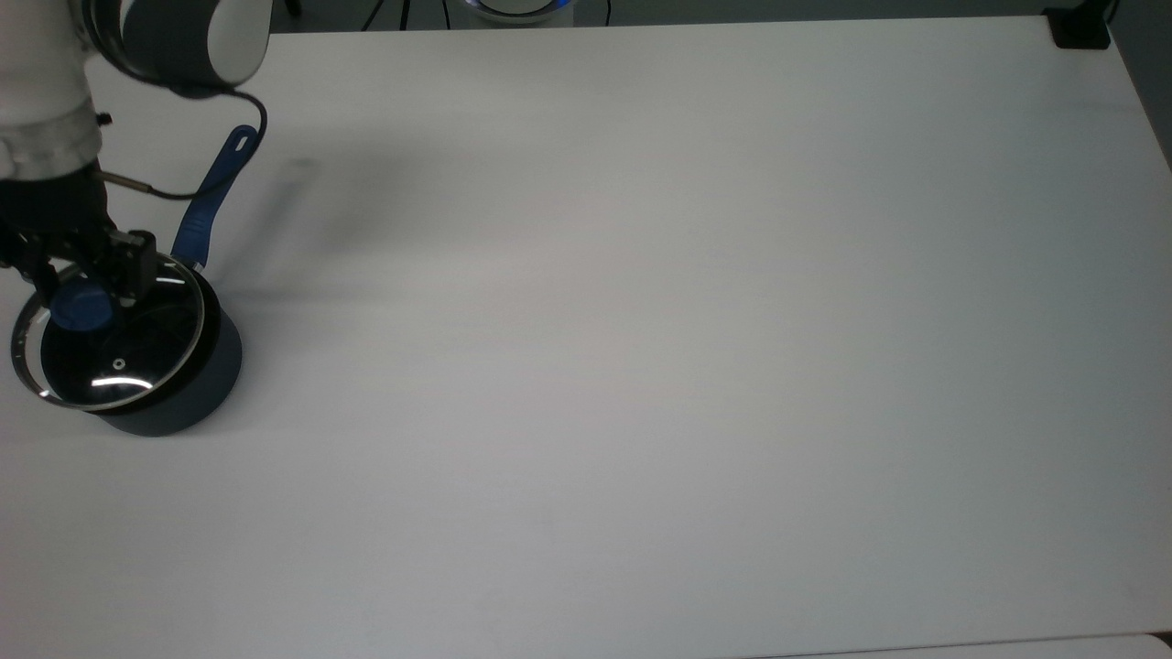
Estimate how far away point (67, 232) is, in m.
0.629
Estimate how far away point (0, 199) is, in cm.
60.6
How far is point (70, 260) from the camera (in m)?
0.676
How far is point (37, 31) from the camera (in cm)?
52.1
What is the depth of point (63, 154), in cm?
58.2
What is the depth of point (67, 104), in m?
0.566
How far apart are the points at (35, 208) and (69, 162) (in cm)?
4.9
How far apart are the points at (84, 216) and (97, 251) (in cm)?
4.2
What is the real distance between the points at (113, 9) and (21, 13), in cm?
5.5
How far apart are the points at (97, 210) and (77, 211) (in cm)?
1.8
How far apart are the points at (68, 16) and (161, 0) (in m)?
0.070
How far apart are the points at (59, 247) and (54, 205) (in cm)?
7.3
